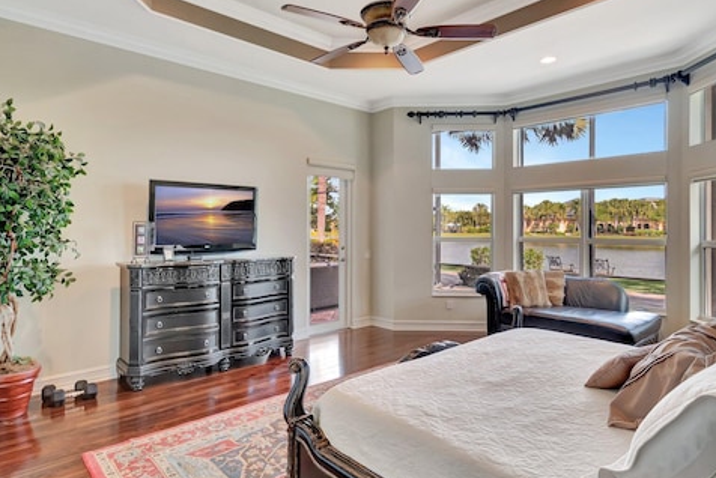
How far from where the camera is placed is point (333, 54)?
3.17 metres

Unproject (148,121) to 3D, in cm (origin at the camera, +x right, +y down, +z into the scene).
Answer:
(-196, -111, 422)

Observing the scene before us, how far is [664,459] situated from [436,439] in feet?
2.12

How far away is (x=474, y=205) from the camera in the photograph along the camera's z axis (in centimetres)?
593

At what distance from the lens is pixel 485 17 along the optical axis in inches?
151

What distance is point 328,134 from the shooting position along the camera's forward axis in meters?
5.72

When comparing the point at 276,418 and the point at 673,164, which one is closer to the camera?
the point at 276,418

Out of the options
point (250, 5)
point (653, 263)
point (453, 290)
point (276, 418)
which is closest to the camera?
point (276, 418)

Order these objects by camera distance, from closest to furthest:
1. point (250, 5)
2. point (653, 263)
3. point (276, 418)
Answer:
1. point (276, 418)
2. point (250, 5)
3. point (653, 263)

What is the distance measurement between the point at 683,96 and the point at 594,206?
4.75ft

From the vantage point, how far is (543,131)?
5517mm

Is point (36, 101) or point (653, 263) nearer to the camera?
point (36, 101)

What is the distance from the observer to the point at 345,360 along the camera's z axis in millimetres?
4603

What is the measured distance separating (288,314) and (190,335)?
1014 millimetres

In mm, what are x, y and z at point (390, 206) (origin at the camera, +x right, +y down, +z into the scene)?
(458, -446, 5981)

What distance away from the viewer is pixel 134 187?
414cm

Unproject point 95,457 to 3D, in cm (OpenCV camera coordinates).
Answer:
(-151, 127, 266)

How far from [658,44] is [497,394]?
13.5 ft

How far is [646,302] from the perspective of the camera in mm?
4696

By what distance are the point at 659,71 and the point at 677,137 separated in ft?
2.42

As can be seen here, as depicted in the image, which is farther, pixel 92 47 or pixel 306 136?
pixel 306 136

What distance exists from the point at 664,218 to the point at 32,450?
577 cm

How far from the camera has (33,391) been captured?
367 cm
